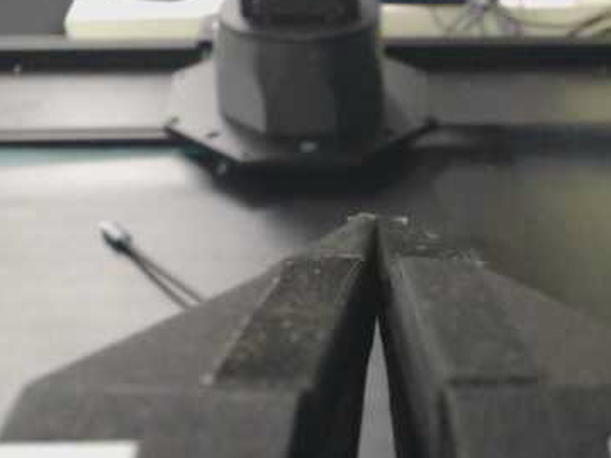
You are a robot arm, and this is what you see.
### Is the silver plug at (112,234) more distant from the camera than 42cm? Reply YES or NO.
YES.

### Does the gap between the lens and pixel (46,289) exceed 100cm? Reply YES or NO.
NO.

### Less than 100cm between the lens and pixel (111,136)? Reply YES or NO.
YES.

